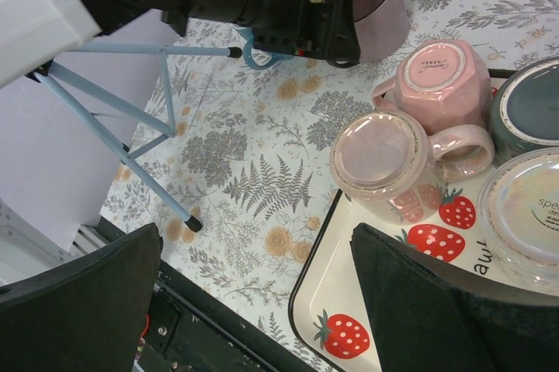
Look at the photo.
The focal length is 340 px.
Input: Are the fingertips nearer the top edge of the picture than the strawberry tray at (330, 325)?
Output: Yes.
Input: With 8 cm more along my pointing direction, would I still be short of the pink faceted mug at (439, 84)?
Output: Yes
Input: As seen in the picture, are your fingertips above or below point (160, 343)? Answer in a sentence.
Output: In the picture, the fingertips are above point (160, 343).
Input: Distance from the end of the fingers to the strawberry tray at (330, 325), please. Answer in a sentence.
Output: The gap between the jaw tips and the strawberry tray is about 28.1 cm.
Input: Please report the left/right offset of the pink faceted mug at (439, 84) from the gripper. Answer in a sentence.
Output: To line the gripper up with the pink faceted mug at (439, 84), it needs to move 15.2 cm to the right.
